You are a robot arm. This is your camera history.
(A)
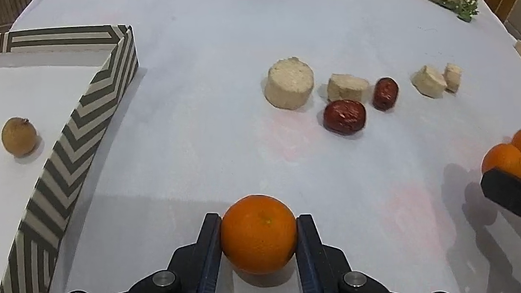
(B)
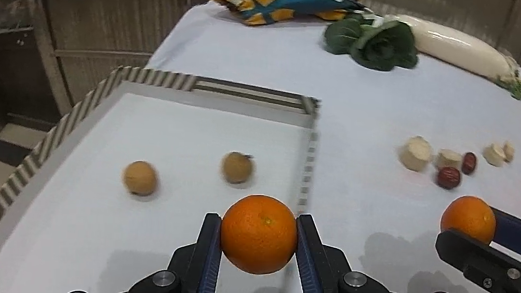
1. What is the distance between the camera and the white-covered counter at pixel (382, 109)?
13.3 inches
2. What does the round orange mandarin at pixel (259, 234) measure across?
1.1 inches
